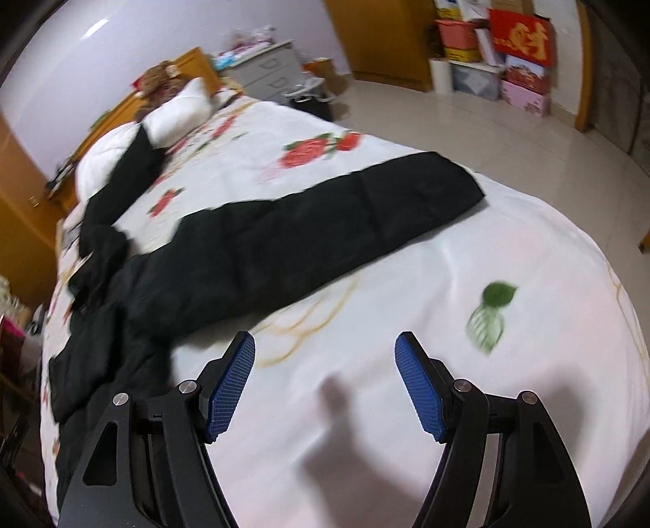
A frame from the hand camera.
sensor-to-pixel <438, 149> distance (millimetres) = 899
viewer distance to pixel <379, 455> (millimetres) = 112
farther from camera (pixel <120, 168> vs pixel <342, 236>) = pixel <120, 168>
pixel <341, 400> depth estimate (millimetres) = 142
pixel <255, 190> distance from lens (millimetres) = 368
